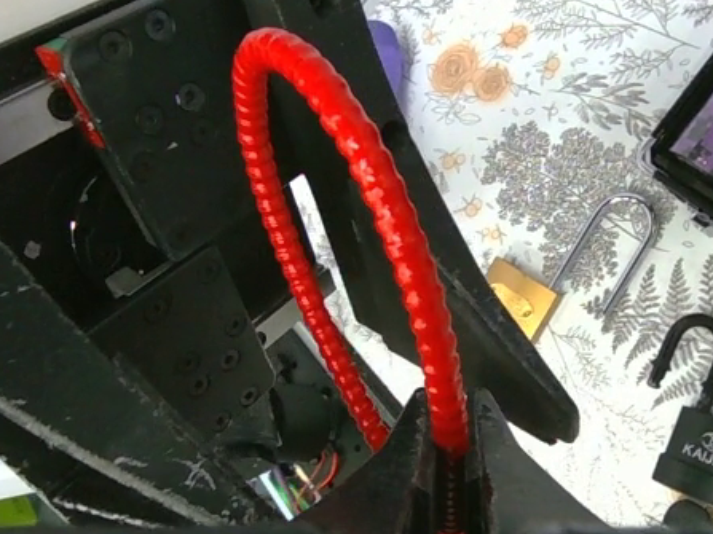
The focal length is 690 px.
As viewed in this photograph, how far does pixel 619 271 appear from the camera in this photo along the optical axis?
0.43 m

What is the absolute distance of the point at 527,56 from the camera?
515mm

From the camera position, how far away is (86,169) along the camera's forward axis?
157 mm

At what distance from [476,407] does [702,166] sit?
30.8 cm

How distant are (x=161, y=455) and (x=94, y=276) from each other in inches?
2.09

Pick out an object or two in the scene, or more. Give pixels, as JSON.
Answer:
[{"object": "red cable", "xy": [404, 230]}]

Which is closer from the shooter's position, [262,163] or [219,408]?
[262,163]

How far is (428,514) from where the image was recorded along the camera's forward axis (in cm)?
7.8

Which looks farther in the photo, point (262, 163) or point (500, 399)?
point (500, 399)

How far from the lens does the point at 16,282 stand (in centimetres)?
12.2

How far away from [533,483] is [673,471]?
32.5 cm

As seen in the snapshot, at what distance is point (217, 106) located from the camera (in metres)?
0.15

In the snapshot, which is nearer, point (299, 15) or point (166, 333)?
point (299, 15)

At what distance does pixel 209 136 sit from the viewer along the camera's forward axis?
0.512 feet

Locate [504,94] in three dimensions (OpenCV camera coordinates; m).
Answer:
(0.113, -0.130, 0.521)

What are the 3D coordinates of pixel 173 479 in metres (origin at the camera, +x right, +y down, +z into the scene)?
(-0.032, 0.038, 0.125)

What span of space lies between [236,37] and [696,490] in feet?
1.09

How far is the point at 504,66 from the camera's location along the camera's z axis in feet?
1.73
